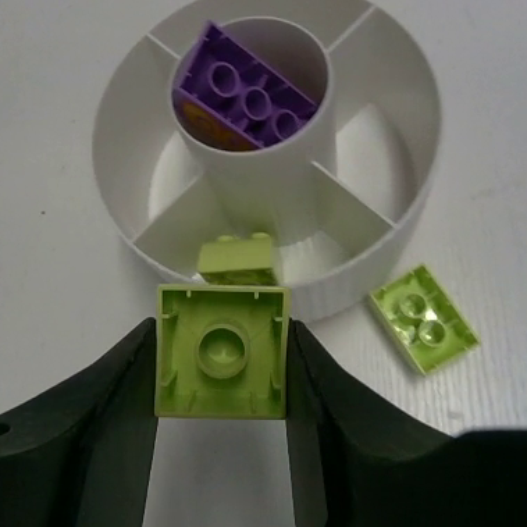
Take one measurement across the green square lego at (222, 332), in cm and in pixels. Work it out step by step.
True size ≈ 3.2 cm
Edges: (220, 418), (224, 287)
Apparent size = √((224 - 220)² + (418 - 287)²) = 131 px
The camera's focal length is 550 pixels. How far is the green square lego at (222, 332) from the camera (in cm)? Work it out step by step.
Depth = focal length × true size / apparent size = 550 × 3.2 / 131 = 13.4 cm
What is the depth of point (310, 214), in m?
0.255
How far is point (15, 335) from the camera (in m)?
0.318
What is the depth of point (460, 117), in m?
0.314
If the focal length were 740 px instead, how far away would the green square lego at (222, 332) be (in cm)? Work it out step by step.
Depth = focal length × true size / apparent size = 740 × 3.2 / 131 = 18.1 cm
